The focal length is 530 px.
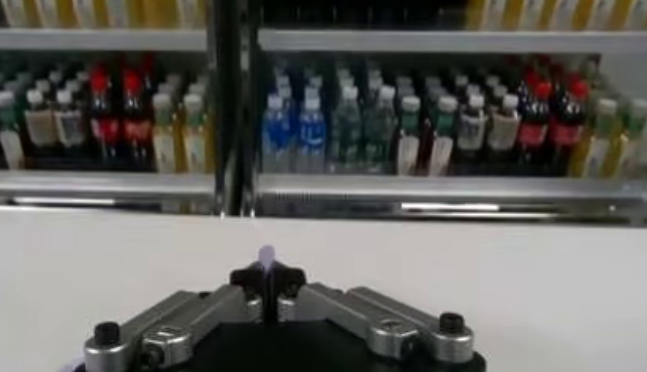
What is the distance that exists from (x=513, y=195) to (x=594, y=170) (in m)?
0.217

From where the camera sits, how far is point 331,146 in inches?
47.59

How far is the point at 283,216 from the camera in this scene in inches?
47.30

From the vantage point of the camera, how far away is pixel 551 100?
1205mm

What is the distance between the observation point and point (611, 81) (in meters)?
1.329

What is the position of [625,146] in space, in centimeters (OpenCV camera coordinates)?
(67.6, -8.8, 123.4)

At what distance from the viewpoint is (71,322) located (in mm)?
270

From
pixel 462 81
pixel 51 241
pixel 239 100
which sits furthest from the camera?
pixel 462 81

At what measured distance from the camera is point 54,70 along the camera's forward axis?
4.116 feet

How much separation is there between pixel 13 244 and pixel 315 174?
2.997 ft

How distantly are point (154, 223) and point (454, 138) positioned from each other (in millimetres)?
979

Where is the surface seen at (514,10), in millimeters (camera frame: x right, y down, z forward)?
(385, -356, 1102)

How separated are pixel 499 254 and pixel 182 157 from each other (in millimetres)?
971

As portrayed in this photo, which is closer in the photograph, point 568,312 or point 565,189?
point 568,312

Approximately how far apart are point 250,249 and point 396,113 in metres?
0.918

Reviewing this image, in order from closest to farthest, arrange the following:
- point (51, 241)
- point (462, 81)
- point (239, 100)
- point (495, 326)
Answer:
point (495, 326)
point (51, 241)
point (239, 100)
point (462, 81)

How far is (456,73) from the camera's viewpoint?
1321 millimetres

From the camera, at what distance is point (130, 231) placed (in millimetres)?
340

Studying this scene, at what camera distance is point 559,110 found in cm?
119.6

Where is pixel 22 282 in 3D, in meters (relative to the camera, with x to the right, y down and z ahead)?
(-0.177, 0.057, 0.293)

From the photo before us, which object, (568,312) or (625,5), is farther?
(625,5)

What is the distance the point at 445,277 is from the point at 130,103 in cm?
97.9

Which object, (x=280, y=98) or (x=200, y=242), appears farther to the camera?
(x=280, y=98)
